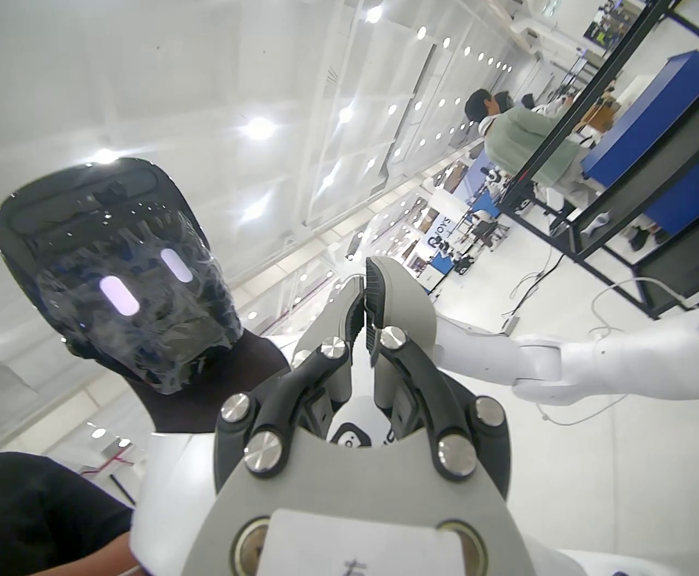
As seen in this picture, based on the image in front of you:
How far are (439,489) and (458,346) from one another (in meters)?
0.430

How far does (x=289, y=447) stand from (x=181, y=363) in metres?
0.246

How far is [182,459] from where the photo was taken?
0.222m

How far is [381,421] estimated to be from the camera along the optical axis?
23.1cm

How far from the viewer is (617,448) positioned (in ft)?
3.452

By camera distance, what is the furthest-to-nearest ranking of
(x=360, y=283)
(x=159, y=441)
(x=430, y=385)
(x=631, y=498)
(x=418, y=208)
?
(x=418, y=208)
(x=631, y=498)
(x=159, y=441)
(x=360, y=283)
(x=430, y=385)

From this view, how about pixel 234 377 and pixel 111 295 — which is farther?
pixel 234 377

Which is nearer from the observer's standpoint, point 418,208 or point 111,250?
point 111,250

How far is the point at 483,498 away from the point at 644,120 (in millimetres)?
1811

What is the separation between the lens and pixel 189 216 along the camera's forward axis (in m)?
0.276

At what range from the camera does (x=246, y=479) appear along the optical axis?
55 millimetres

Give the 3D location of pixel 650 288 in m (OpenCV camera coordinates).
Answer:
(1.174, 0.055, 1.007)

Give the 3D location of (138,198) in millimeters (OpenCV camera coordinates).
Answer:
(-210, -73, 233)

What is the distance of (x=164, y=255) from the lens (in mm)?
241

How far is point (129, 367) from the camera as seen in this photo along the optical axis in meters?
0.224

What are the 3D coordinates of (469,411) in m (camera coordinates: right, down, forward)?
(0.030, 0.037, 0.071)

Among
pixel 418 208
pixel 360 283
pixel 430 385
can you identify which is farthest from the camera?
pixel 418 208

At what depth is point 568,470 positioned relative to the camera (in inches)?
46.32

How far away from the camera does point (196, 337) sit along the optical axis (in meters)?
0.253

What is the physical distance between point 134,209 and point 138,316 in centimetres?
10.0

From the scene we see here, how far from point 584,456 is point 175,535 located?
5.513 ft

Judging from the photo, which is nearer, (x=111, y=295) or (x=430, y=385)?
(x=430, y=385)
